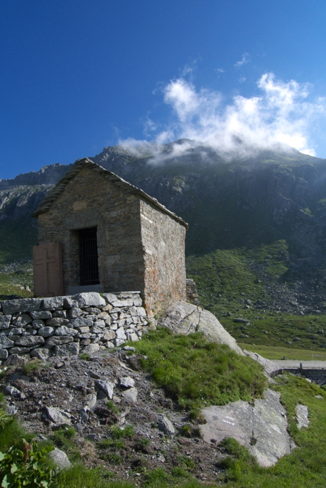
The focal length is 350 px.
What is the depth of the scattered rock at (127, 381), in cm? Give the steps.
Endpoints: (118, 382), (134, 382)
Real size ≈ 34.7 cm
Apparent size = 134 - 118 = 16 px
Distance from the camera = focal length · real size / apparent size = 350 · 34.7 / 16 = 759.1 cm
